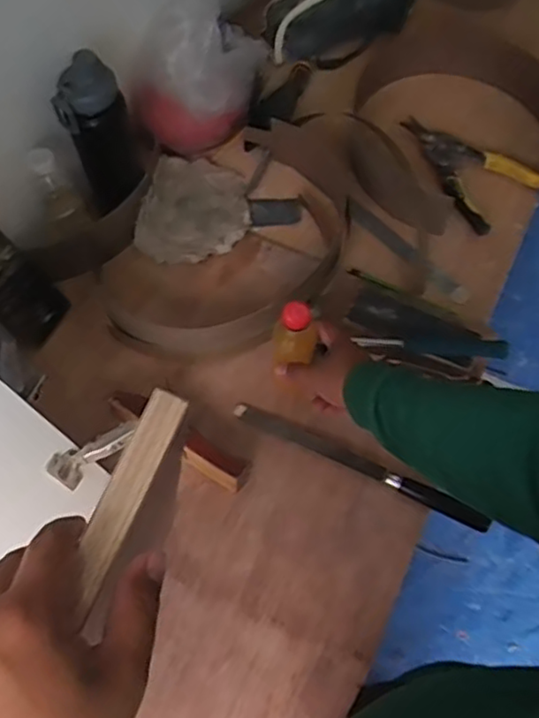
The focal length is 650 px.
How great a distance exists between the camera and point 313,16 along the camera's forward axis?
3.532ft

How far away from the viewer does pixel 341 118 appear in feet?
3.09

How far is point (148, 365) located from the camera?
2.756ft

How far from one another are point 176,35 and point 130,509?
75.7 centimetres

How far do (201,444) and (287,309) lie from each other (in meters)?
0.20

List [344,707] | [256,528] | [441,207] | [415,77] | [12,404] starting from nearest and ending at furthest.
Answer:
[12,404] → [344,707] → [256,528] → [441,207] → [415,77]

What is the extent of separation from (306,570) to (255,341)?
11.12 inches

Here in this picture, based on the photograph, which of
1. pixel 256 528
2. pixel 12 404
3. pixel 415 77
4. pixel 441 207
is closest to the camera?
pixel 12 404

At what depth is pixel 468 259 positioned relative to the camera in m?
0.94

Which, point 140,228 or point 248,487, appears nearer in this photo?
point 248,487

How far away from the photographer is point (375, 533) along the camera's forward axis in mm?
766

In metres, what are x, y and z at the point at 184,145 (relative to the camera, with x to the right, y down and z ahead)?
(-0.137, -0.342, 1.044)

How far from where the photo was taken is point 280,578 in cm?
74.8

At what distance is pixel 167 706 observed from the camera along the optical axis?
2.268 ft

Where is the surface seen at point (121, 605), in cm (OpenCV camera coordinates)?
(-6.8, 11.3, 29.9)

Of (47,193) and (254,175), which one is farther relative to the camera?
(254,175)

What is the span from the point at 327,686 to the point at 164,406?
49.6 centimetres

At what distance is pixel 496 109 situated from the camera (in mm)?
1056

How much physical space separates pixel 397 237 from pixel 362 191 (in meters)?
0.09

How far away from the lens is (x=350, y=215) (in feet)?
3.21

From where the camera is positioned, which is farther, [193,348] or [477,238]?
[477,238]

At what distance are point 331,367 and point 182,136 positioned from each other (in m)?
0.53

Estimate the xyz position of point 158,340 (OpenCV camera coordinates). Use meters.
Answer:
(-0.142, -0.024, 0.837)
